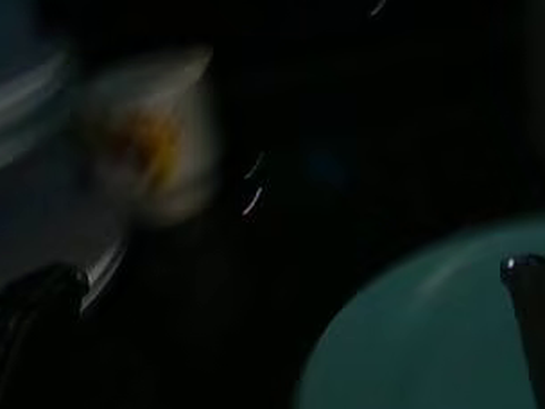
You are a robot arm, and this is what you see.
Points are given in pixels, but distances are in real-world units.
| range the spot at pixel (164, 72) to the spot at pixel (121, 226) | 10cm |
| the spot at pixel (121, 226) depth (from camera) | 40cm |
| real distance the spot at pixel (377, 305) to the spot at pixel (456, 330) | 3cm |
| the spot at pixel (377, 305) distance to camera | 29cm |
